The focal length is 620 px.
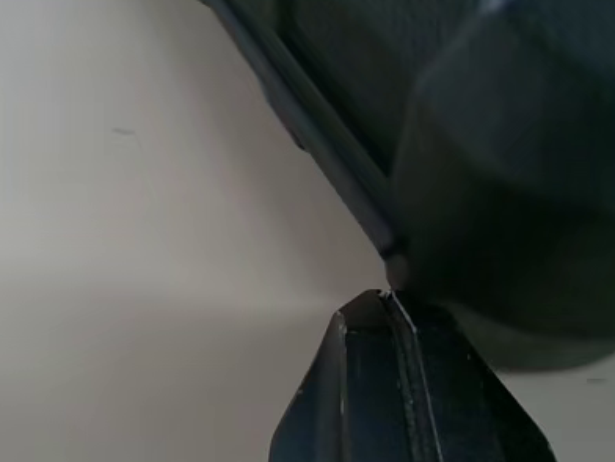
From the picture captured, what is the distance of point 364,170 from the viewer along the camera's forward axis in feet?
0.299

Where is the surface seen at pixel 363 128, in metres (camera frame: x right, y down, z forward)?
(0.008, -0.015, 0.091)

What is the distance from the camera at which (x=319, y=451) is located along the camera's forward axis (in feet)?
0.206

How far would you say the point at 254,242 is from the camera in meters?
0.113

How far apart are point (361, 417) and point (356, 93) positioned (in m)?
0.046

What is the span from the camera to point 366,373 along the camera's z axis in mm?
69

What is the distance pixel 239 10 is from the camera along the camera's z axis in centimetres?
11.0

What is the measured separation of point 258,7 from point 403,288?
0.168ft

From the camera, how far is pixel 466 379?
0.069m

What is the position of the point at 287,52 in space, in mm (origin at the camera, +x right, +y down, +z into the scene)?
(-3, -28, 101)

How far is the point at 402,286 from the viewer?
92 millimetres

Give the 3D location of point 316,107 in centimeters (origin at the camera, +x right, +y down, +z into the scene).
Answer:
(0.1, -1.9, 9.9)

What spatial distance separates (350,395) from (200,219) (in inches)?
2.38

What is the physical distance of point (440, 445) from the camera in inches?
2.38

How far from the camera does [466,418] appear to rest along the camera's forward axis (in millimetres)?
64
